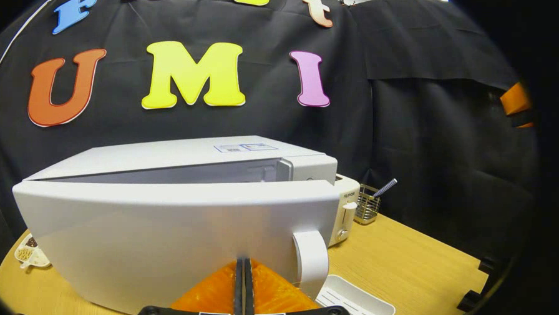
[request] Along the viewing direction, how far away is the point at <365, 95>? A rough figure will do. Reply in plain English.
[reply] The depth is 88 cm.
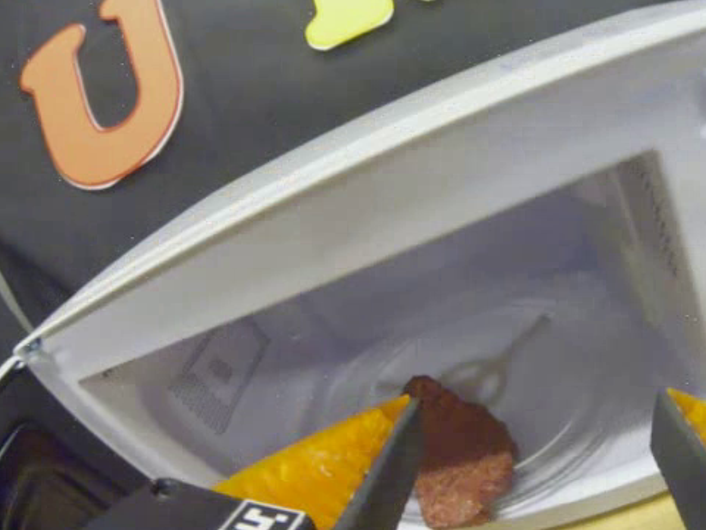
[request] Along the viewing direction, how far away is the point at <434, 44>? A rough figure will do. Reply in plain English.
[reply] The depth is 50 cm.
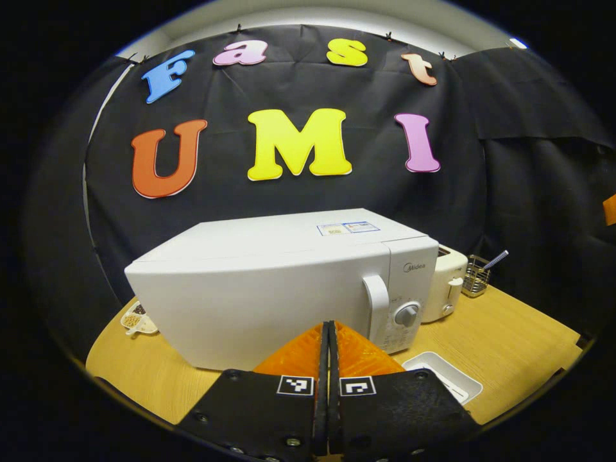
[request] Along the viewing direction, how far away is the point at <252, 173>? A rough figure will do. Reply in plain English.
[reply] The depth is 60 cm.
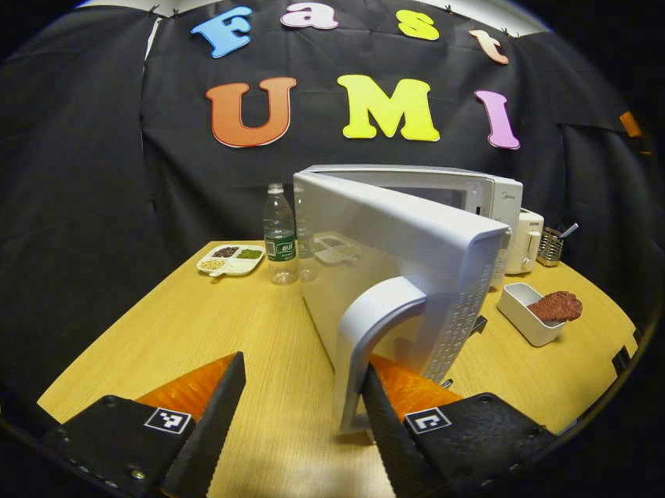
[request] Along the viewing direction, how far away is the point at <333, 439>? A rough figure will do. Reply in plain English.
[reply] The depth is 18 cm.
